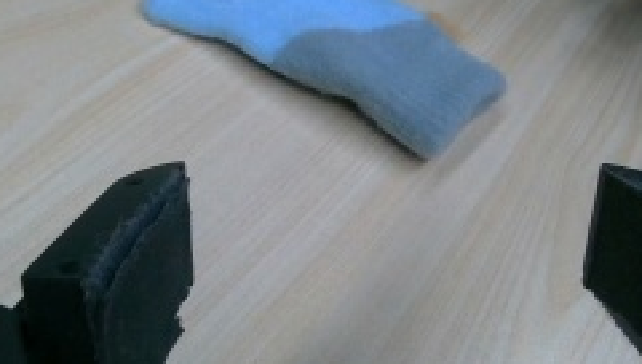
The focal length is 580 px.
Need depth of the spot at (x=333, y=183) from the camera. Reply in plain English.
Along the camera's viewing axis, the spot at (x=333, y=183) is 186 mm out.
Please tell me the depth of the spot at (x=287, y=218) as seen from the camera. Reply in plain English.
Looking through the camera, the spot at (x=287, y=218) is about 174 mm away.
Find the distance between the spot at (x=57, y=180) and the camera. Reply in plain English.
From the viewpoint of this photo, the spot at (x=57, y=180) is 166 mm away.
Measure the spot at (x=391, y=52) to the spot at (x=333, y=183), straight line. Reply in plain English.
A straight line from the spot at (x=391, y=52) to the spot at (x=333, y=183) would be 55 mm long.
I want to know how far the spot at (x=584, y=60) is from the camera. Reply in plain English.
The camera is separated from the spot at (x=584, y=60) by 256 mm.
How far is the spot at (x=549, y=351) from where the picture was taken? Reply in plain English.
The spot at (x=549, y=351) sits 165 mm from the camera.
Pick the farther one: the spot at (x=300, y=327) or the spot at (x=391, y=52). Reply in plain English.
Of the pair the spot at (x=300, y=327) and the spot at (x=391, y=52), the one farther out is the spot at (x=391, y=52).
